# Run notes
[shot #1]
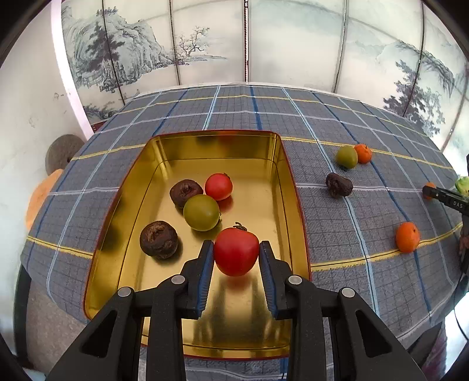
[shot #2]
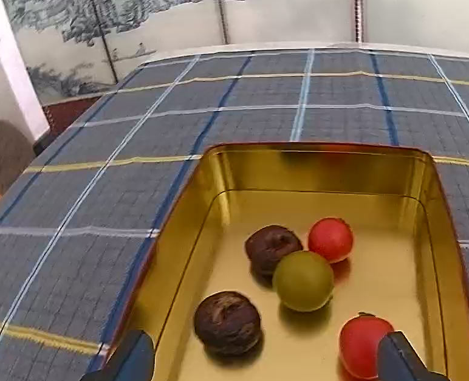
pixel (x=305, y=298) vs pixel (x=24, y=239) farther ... Pixel (x=24, y=239)
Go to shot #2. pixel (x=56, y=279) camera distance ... 28.1 cm
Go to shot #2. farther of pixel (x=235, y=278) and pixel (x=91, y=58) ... Pixel (x=91, y=58)
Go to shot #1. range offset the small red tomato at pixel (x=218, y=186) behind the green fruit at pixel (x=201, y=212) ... 2.7 cm
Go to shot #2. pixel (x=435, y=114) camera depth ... 39.2 cm
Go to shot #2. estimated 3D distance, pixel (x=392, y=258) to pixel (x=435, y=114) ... 24.2 cm
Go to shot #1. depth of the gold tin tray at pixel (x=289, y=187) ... 17.7 cm
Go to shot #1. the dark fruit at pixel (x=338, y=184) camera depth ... 19.4 cm
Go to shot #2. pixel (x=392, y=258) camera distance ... 24.3 cm
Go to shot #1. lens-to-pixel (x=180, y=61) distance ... 84.2 cm
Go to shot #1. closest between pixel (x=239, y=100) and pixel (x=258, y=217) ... Pixel (x=258, y=217)
